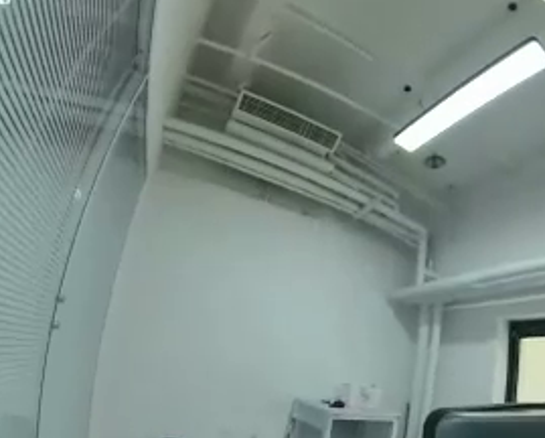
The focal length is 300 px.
What's the camera depth reading for the spot at x=485, y=197?
2.98 meters.

If I'm looking through this camera, how far away is the spot at x=460, y=288?
2.43 meters.

Give the depth of the spot at x=304, y=183 relative to the camera.
2.98 meters.

What is the depth value of the spot at x=464, y=262?
2.89 meters.

